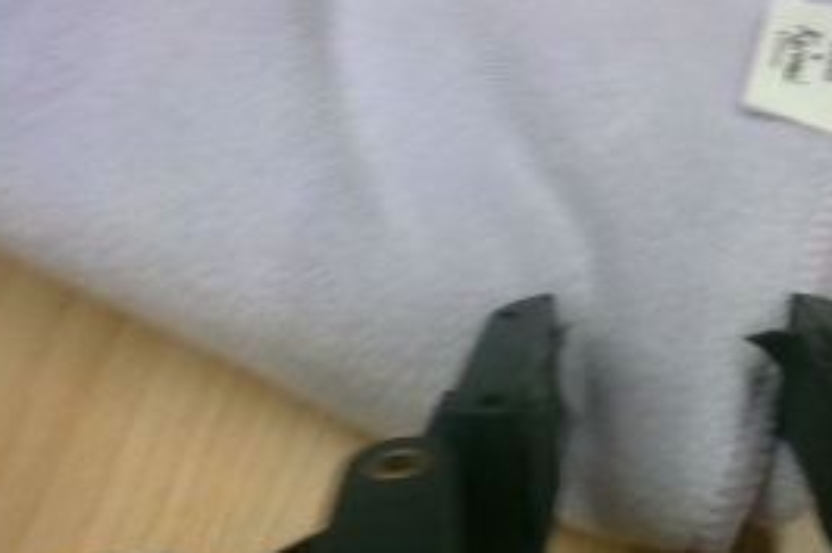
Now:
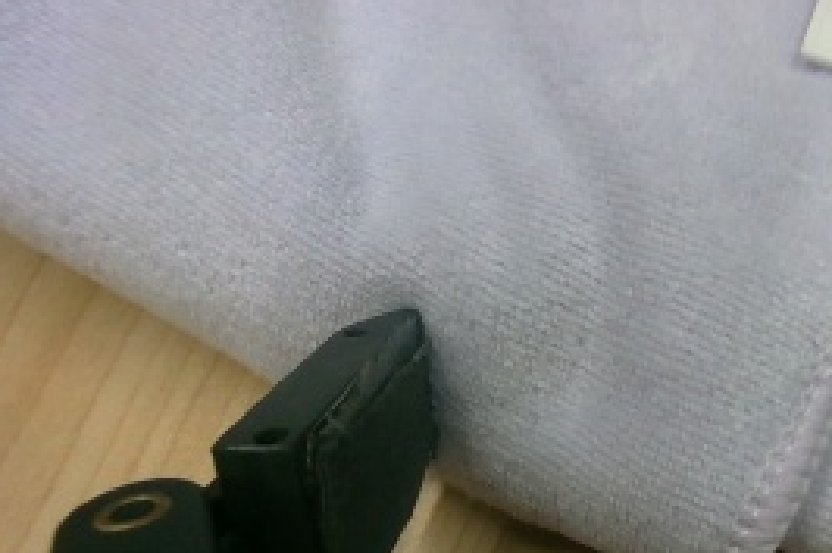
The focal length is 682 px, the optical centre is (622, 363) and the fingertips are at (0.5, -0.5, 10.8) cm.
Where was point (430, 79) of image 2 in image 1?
[430, 135]
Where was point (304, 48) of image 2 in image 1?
[319, 107]
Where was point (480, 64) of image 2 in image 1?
[472, 123]
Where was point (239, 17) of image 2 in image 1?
[263, 79]
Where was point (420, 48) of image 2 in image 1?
[418, 107]
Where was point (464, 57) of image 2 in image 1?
[458, 117]
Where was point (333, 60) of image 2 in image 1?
[343, 117]
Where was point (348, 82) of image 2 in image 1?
[358, 135]
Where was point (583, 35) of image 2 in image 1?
[560, 98]
